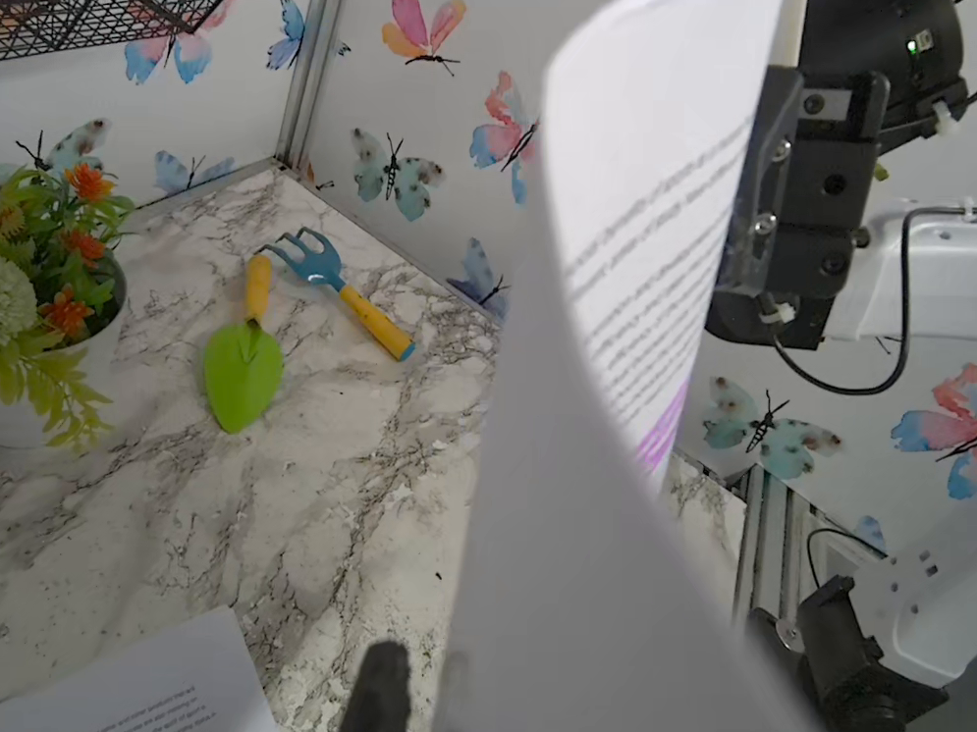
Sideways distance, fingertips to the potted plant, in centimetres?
24 cm to the left

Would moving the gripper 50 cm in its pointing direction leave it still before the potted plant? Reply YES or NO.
NO

